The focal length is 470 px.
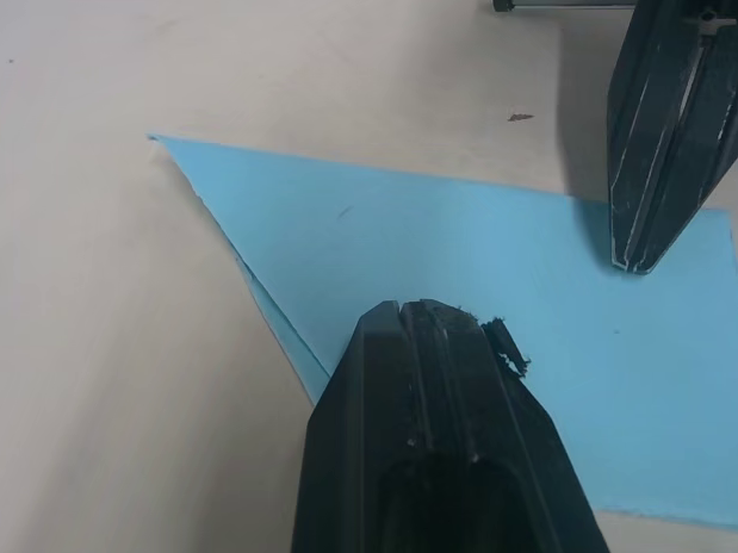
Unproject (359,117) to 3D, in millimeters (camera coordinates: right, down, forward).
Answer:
(-3, -46, 134)

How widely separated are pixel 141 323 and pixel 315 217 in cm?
4.5

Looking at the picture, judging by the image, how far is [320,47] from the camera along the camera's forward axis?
0.497 ft

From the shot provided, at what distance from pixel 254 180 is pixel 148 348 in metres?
0.046

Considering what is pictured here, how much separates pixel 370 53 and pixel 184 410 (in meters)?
0.119

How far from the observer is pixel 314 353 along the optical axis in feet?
0.310

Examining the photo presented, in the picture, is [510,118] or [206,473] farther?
[510,118]

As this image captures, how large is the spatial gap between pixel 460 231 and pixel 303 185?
4.0 cm

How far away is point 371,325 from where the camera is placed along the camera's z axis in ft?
0.250

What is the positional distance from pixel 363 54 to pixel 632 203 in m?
0.095

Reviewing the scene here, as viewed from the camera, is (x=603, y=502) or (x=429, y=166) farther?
(x=429, y=166)

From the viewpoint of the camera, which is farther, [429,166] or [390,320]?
[429,166]

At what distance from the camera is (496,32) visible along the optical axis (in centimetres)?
15.3

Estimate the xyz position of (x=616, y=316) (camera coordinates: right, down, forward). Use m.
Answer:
(0.054, 0.009, 0.101)

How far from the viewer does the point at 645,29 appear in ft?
0.335

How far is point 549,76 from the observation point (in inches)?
5.60

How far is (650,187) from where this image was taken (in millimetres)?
97

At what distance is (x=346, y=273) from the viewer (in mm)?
103

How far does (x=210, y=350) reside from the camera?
9.8 centimetres

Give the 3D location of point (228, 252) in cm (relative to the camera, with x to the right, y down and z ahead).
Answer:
(-3.2, -0.6, 10.7)

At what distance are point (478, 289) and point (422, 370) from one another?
41 mm
